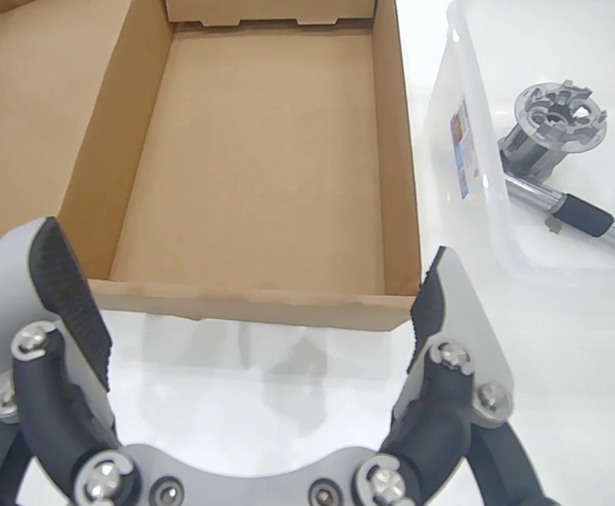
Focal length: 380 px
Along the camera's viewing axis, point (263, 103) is 34.2 cm out.
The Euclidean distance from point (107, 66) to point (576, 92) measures 33.2 cm.
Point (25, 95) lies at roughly 26.6 cm from the camera.
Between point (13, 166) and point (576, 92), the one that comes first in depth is point (13, 166).
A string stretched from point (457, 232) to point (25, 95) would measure 35.8 cm.
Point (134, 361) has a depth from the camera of 25.6 cm.
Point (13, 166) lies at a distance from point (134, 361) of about 17.0 cm.
